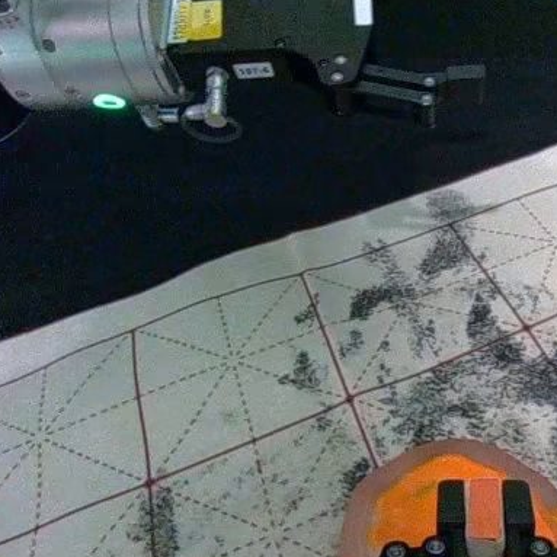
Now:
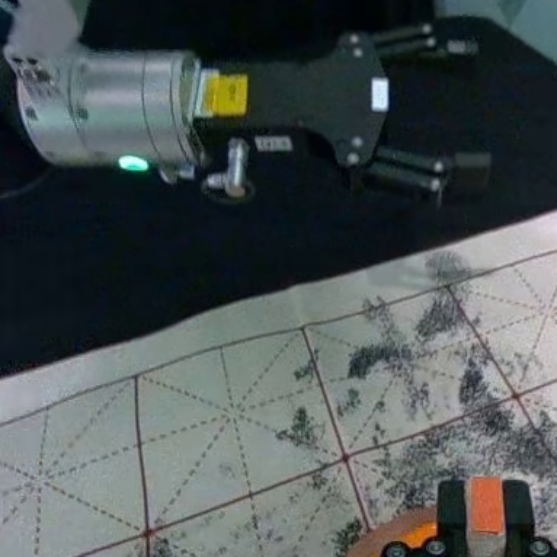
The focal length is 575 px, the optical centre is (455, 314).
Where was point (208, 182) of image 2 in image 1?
[187, 114]
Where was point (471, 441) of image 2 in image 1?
[481, 375]
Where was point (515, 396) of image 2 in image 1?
[526, 328]
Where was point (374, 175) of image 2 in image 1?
[361, 94]
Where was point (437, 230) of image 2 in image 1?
[437, 170]
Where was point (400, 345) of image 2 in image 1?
[403, 284]
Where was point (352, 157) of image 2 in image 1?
[336, 76]
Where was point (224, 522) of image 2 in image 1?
[227, 468]
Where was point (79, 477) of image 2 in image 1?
[78, 432]
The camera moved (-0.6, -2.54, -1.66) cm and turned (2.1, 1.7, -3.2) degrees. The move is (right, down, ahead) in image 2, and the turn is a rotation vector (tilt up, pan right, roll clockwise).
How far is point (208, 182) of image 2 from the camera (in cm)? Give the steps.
In image 1: (187, 114)
Lens distortion: small
Corrected for the turn = (187, 114) rotated by (-2.1, -1.7, 3.2) degrees = (181, 120)
Shift in y = 120 - 182 = -62 px
Pixels from centre = 120 - 314 = -194 px
Depth = (focal length * move down - pixels from centre * move ahead) / shift = (575 * (-2.54) - (-194) * (-1.66)) / (-62) = (-1460.5 - 322.04) / (-62) = -1782.54 / (-62) = 28.8 cm
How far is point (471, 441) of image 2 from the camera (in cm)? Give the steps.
In image 1: (481, 375)
Lens distortion: small
Corrected for the turn = (481, 375) rotated by (-2.1, -1.7, 3.2) degrees = (460, 397)
Shift in y = 397 - 441 = -44 px
Pixels from centre = 397 - 314 = 83 px
Depth = (focal length * move down - pixels from centre * move ahead) / shift = (575 * (-2.54) - 83 * (-1.66)) / (-44) = (-1460.5 - (-137.78)) / (-44) = -1322.72 / (-44) = 30.1 cm
